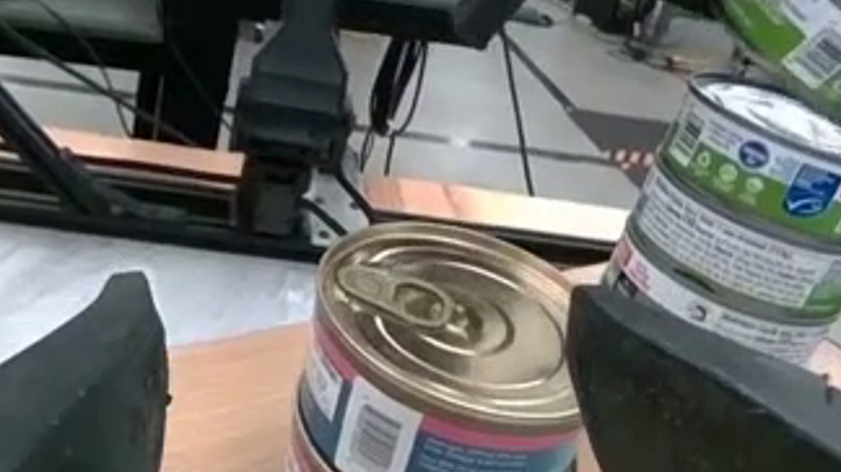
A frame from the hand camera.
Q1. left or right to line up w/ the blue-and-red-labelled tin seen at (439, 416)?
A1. Right

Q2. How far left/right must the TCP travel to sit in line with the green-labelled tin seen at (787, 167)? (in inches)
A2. Right: 6.1 inches

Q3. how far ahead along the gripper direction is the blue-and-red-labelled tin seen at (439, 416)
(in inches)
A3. 2.8 inches

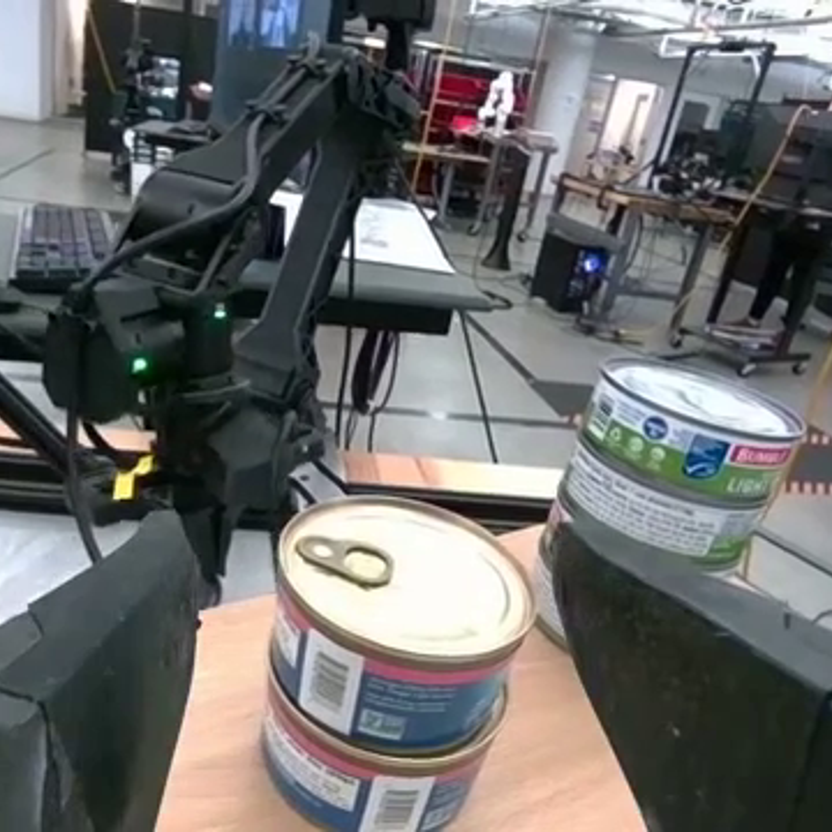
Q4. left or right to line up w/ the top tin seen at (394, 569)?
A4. Right

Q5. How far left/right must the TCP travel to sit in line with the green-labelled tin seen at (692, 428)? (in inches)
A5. Right: 5.5 inches

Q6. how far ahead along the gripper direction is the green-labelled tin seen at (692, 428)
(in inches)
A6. 7.2 inches

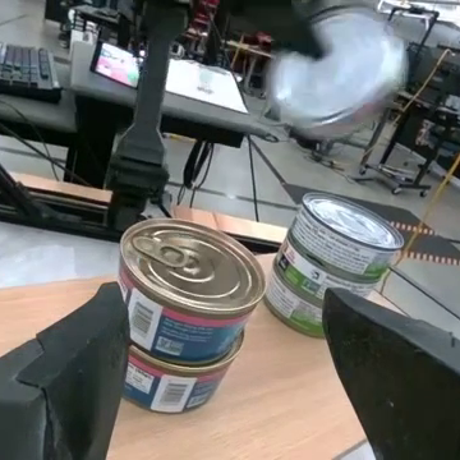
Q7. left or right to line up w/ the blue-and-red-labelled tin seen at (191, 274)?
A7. Left

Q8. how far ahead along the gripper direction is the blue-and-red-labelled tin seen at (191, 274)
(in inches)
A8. 4.2 inches

